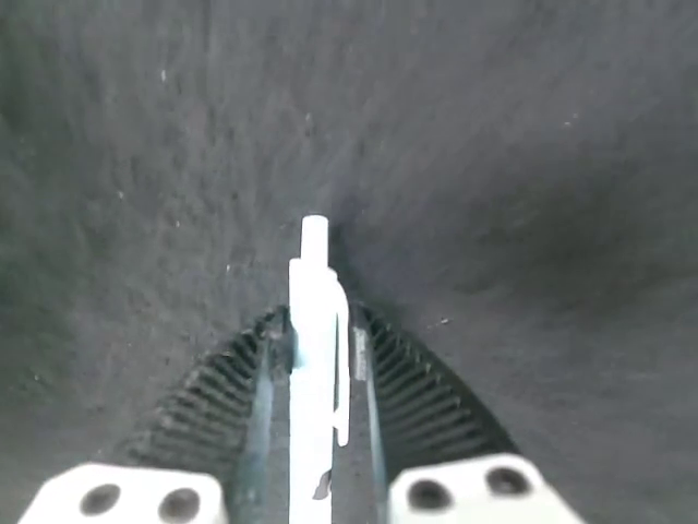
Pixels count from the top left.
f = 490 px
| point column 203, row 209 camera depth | 12.8 centimetres |
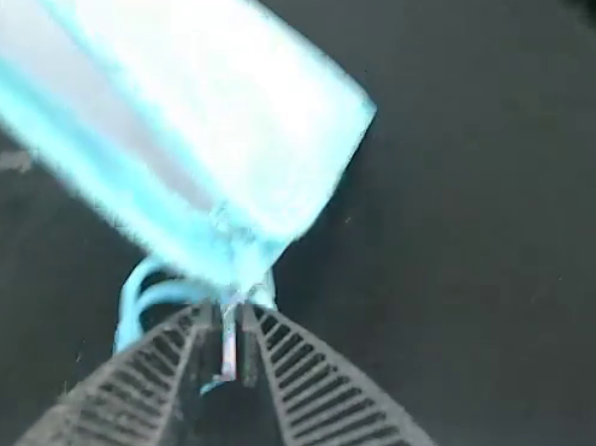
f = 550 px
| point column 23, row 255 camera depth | 23.4 centimetres |
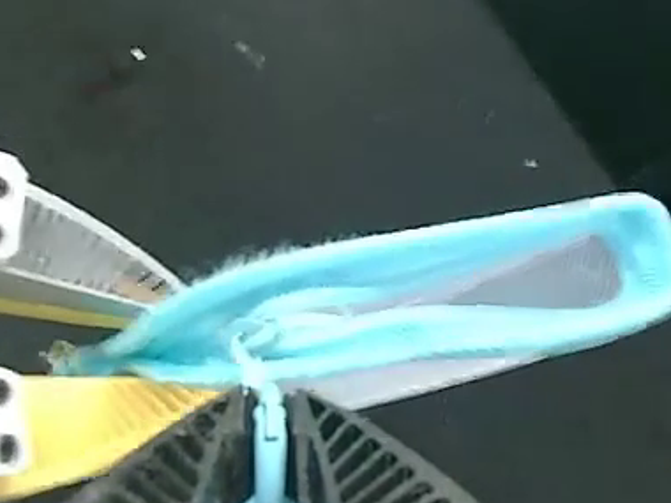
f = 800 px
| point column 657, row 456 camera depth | 42.4 centimetres |
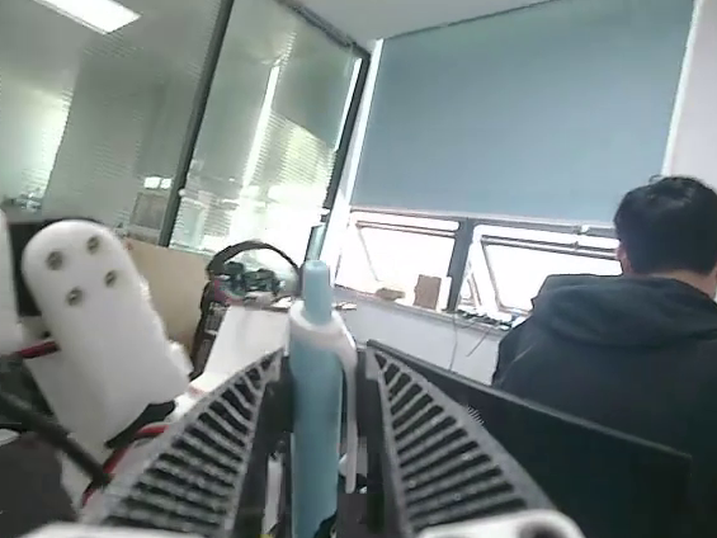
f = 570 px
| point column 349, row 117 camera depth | 350.3 centimetres |
